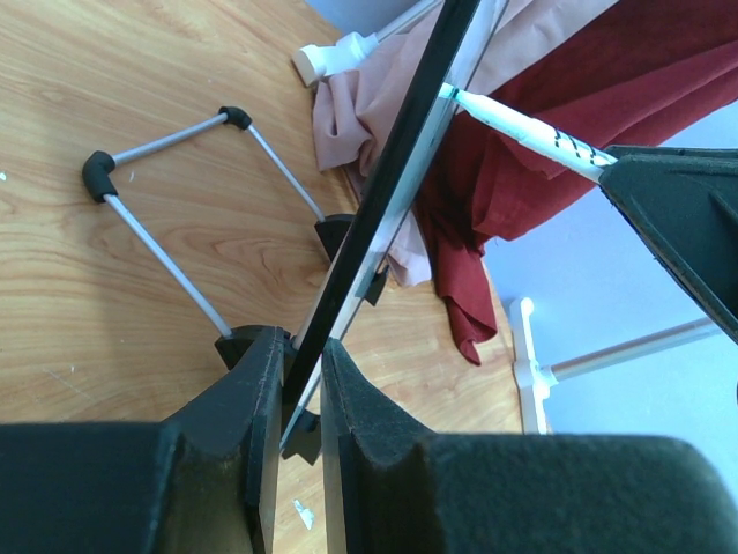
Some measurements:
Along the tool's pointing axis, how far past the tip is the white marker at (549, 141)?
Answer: I'd say 2.9 in.
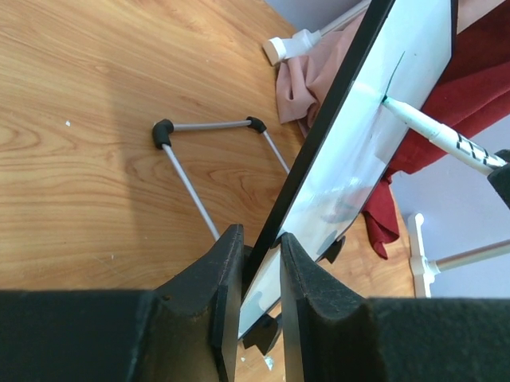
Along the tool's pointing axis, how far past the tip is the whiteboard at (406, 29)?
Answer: I'd say 1.9 in.
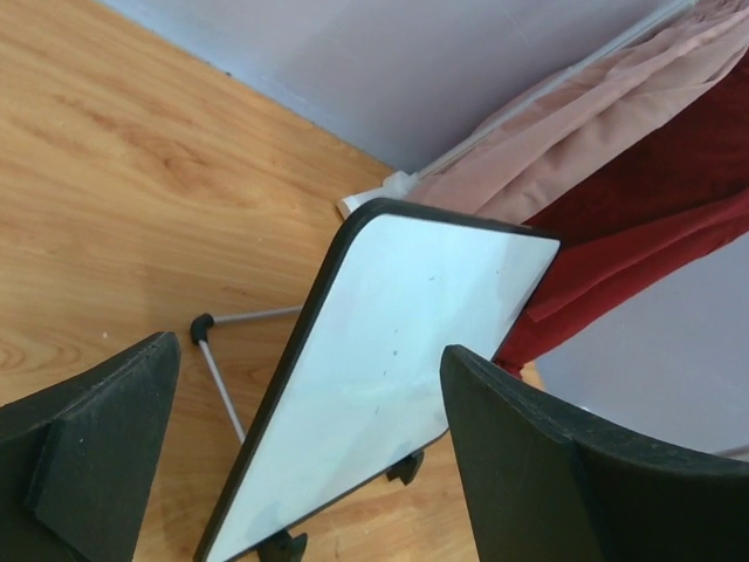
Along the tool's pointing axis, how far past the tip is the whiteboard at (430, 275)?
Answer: I'd say 3.3 in.
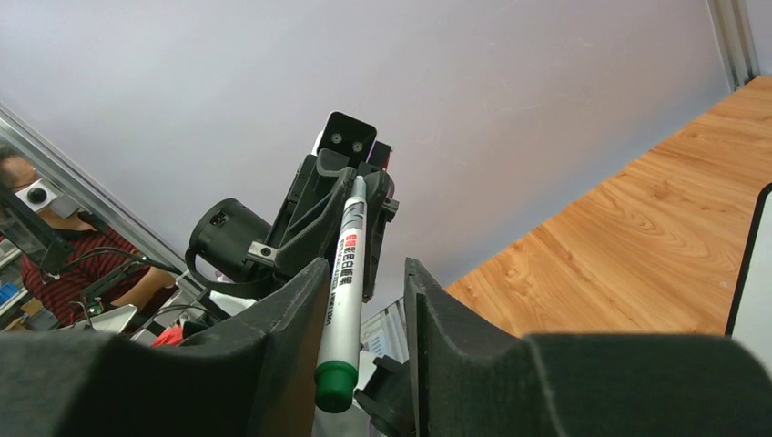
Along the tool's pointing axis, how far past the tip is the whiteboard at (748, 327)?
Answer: I'd say 2.6 in.
